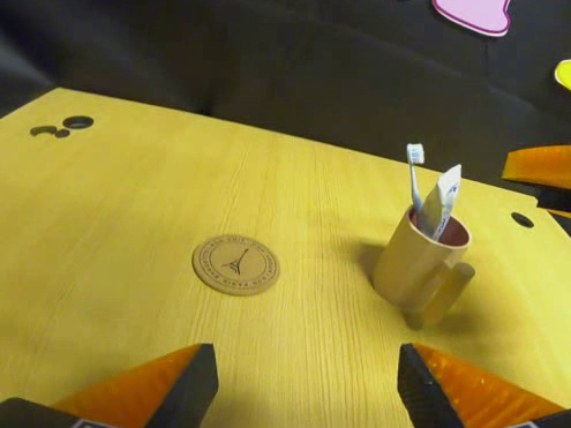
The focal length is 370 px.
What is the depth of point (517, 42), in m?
0.523
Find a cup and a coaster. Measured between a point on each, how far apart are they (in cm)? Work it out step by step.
Cup: at (419, 276), depth ≈ 34.6 cm
Coaster: at (234, 262), depth ≈ 35.5 cm
Gap in the image plane ≈ 18.4 cm
Depth gap = 35.5 − 34.6 = 0.9 cm
Distance = √(gap in the image plane² + depth gap²) = √(18.4² + 0.9²) = 18.4 cm
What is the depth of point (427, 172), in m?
0.703
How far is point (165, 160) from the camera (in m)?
0.480
